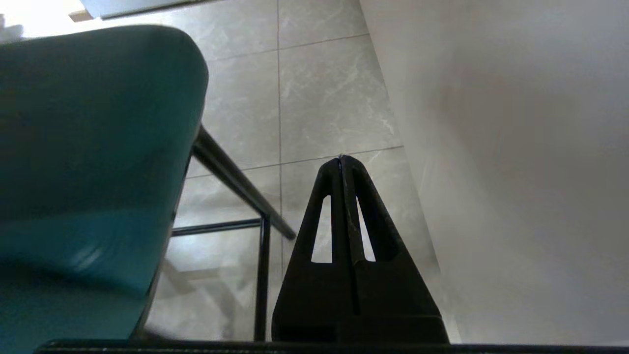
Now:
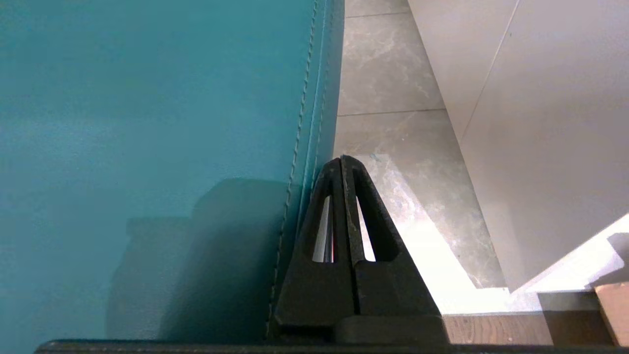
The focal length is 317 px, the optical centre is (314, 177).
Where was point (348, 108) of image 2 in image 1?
[312, 152]
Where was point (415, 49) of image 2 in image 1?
[379, 76]
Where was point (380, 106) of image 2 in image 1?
[344, 146]
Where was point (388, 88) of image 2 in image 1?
[352, 125]
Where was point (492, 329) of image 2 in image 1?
out of view
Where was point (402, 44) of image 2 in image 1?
[366, 72]
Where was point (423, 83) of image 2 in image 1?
[388, 115]
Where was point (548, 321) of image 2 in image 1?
out of view
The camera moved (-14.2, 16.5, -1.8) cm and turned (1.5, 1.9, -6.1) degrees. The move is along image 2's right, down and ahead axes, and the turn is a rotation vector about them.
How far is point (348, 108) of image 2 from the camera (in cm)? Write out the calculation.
Match in image 1: (312, 152)
Lens distortion: small
Corrected for the turn = (312, 152) rotated by (-1.5, -1.9, 6.1) degrees = (304, 160)
Parallax in y = 160 − 108 = 52 px
Pixels from centre = 160 − 177 = -17 px
Depth = (focal length × move down − pixels from centre × move ahead) / parallax = (317 × 16.5 − (-17) × (-1.8)) / 52 = (5230.5 − 30.6) / 52 = 5199.9 / 52 = 100.0 cm
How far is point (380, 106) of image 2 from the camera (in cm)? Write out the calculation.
Match in image 1: (344, 146)
Lens distortion: small
Corrected for the turn = (344, 146) rotated by (-1.5, -1.9, 6.1) degrees = (336, 157)
Parallax in y = 157 − 106 = 51 px
Pixels from centre = 157 − 177 = -20 px
Depth = (focal length × move down − pixels from centre × move ahead) / parallax = (317 × 16.5 − (-20) × (-1.8)) / 51 = (5230.5 − 36) / 51 = 5194.5 / 51 = 101.9 cm
